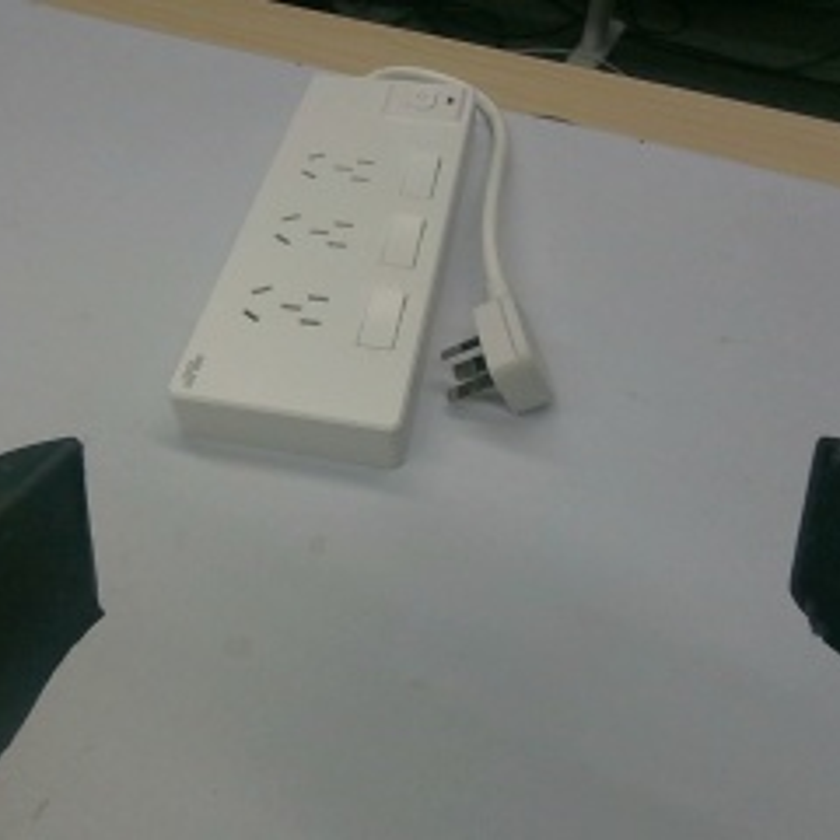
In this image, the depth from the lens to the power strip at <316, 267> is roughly 0.307 meters.
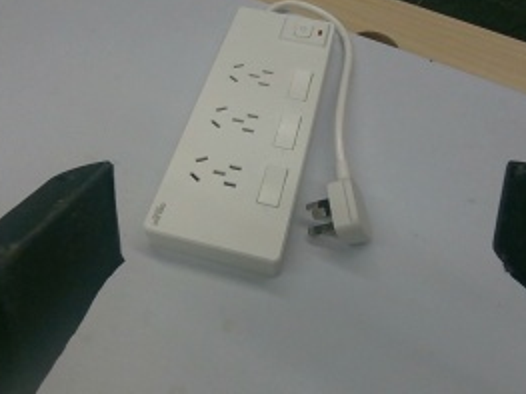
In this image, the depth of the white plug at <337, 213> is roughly 0.261 meters.
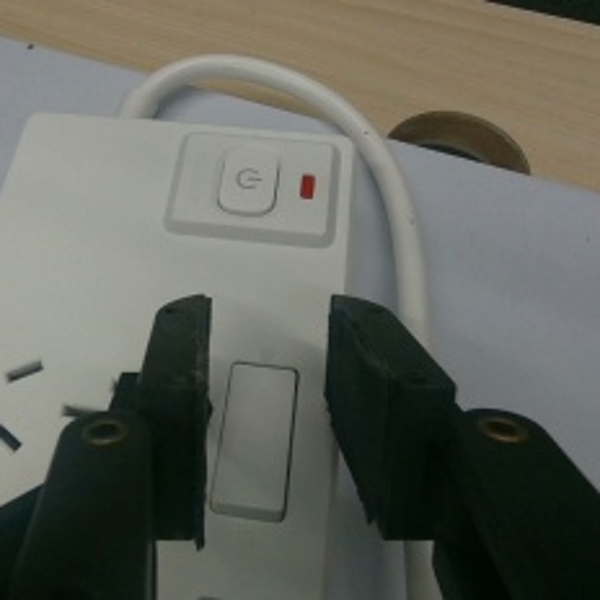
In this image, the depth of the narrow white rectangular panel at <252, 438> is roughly 0.109 meters.
